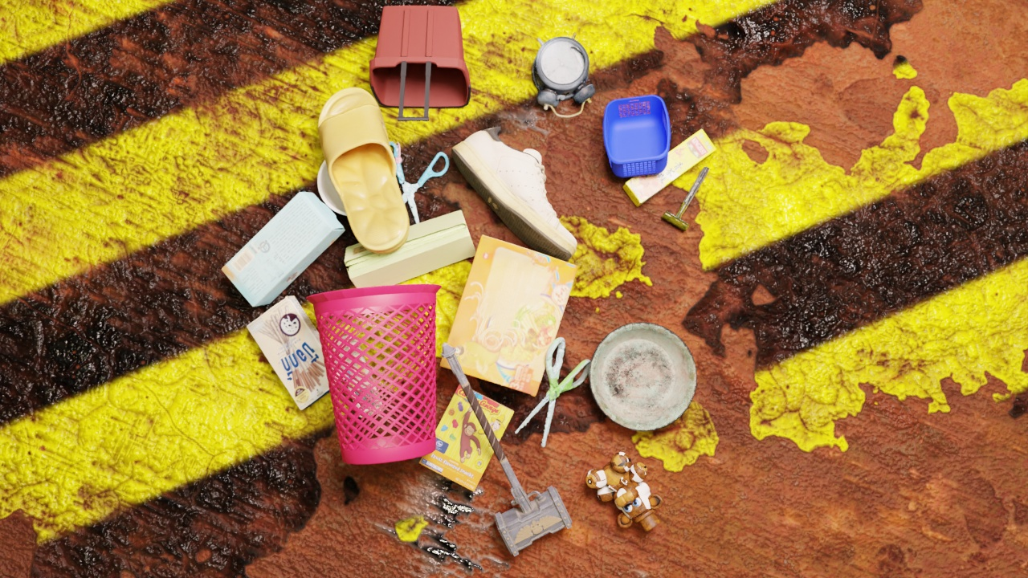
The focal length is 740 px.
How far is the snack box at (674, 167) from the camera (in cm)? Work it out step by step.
Opposite edges: (628, 196), (710, 139)
True size across the view ≈ 15.3 cm
Size in pixels = √((710 - 628)² + (196 - 139)²) = 100 px
Depth = focal length × true size / size in pixels = 740 × 15.3 / 100 = 113.2 cm
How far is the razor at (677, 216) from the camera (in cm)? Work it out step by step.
Opposite edges: (708, 167), (663, 220)
True size across the view ≈ 10.7 cm
Size in pixels = √((708 - 663)² + (220 - 167)²) = 70 px
Depth = focal length × true size / size in pixels = 740 × 10.7 / 70 = 113.1 cm
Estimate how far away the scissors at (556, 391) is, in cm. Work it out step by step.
Opposite edges: (563, 337), (515, 433)
True size across the view ≈ 15.3 cm
Size in pixels = √((563 - 515)² + (433 - 337)²) = 107 px
Depth = focal length × true size / size in pixels = 740 × 15.3 / 107 = 105.8 cm
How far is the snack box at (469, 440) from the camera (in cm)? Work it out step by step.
Opposite edges: (488, 397), (447, 479)
True size across the view ≈ 13.4 cm
Size in pixels = √((488 - 447)² + (479 - 397)²) = 92 px
Depth = focal length × true size / size in pixels = 740 × 13.4 / 92 = 107.8 cm
